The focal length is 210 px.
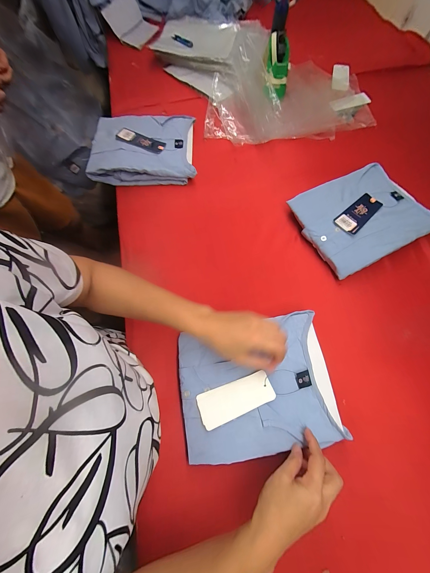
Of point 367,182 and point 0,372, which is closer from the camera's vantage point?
point 0,372

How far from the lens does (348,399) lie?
37.4 cm

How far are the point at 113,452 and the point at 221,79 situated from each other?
0.924 metres

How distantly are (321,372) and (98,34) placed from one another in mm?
1308

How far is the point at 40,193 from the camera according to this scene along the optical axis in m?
0.679

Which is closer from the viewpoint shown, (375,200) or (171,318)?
(171,318)

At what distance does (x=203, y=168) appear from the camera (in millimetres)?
550

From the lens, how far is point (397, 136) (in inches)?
22.56

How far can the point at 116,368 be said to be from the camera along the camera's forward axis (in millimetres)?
240

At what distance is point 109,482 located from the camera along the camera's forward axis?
19.0cm

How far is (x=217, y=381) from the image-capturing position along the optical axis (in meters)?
0.347

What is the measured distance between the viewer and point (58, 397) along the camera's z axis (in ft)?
0.604

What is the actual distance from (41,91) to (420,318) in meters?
1.435

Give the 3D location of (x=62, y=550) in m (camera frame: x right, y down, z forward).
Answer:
(-0.108, 0.186, 0.148)

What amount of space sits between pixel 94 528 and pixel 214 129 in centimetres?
78.4

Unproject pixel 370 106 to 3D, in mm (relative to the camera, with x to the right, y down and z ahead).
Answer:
(464, -538, 628)

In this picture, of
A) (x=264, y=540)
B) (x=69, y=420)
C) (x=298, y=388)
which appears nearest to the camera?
(x=69, y=420)

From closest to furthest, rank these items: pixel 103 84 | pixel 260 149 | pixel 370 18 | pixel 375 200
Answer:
1. pixel 375 200
2. pixel 260 149
3. pixel 370 18
4. pixel 103 84

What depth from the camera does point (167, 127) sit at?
574 mm

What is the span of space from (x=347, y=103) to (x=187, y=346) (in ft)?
2.761

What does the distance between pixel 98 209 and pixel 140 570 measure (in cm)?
147.3

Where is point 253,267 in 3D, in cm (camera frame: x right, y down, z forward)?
(9.7, -4.9, 53.0)
